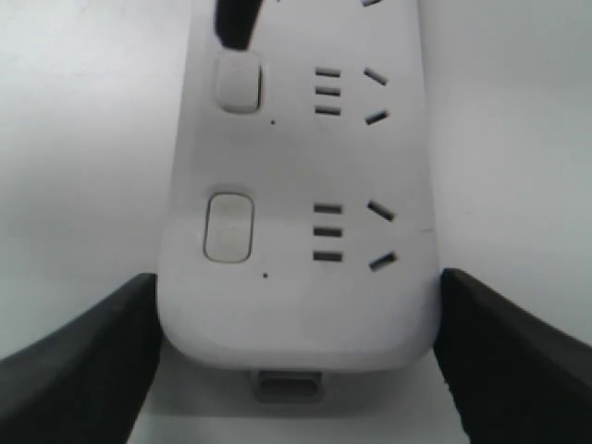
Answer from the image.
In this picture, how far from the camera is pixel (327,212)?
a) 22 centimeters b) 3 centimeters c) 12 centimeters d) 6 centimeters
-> c
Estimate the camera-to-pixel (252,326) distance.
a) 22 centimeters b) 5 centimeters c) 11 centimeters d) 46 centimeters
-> c
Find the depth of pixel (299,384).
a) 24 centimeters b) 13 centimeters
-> b
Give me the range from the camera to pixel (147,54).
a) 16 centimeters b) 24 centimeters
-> a
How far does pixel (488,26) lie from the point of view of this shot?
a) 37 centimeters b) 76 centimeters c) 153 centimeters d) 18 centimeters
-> d
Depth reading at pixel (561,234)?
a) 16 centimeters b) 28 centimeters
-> a
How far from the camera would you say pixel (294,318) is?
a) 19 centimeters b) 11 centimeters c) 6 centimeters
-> b
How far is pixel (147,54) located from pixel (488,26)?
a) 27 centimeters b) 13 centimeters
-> b
